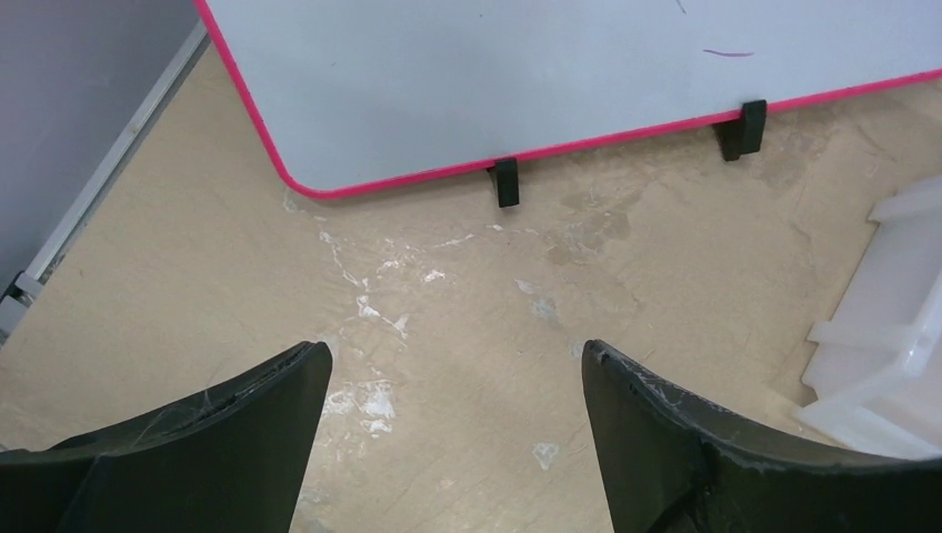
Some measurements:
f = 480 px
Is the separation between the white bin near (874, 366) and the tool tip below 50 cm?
yes
